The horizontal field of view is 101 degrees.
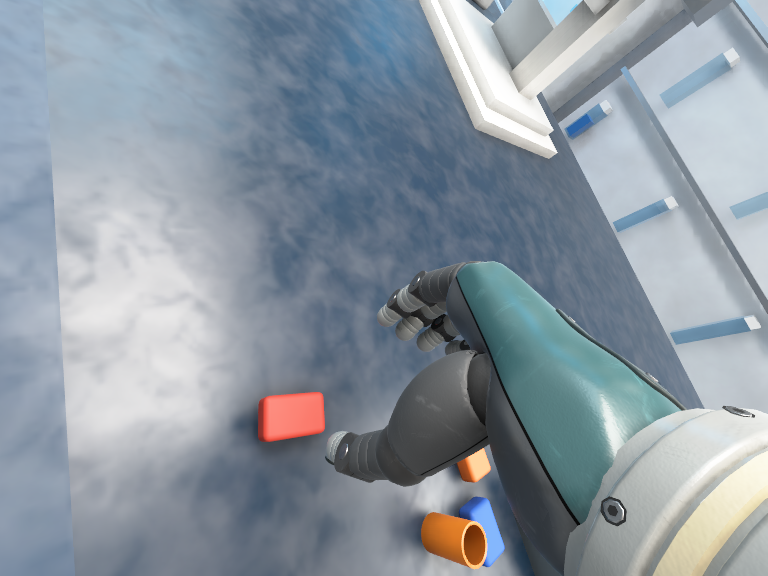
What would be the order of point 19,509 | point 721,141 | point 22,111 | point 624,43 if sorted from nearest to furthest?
point 19,509, point 22,111, point 721,141, point 624,43

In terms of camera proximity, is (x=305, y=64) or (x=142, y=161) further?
(x=305, y=64)

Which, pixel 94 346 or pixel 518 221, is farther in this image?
pixel 518 221

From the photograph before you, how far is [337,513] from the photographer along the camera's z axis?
0.887 ft

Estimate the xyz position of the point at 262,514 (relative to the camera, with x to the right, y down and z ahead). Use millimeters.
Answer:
(-92, 172, 240)

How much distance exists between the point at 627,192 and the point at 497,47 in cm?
162.1

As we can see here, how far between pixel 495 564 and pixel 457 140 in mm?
695

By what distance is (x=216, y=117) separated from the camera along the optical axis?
13.59 inches

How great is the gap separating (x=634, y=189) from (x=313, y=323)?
7.907 ft

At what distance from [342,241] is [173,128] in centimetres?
20.0

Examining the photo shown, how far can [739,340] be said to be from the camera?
1686 millimetres

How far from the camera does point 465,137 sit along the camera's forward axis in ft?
2.294

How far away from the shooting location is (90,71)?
0.938 feet

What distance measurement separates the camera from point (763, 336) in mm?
1621

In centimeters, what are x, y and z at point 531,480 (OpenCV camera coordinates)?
(3.1, 4.1, 6.7)

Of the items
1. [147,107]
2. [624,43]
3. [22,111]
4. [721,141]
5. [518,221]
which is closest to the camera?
[22,111]

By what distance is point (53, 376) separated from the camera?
203 millimetres

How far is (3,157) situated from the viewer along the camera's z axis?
0.750 ft

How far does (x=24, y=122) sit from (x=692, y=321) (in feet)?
8.544

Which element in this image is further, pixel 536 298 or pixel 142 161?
pixel 142 161

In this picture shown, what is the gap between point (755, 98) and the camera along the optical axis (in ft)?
5.179

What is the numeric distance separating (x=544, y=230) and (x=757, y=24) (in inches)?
74.58

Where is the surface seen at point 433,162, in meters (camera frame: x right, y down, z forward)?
(0.091, -0.229, 0.579)
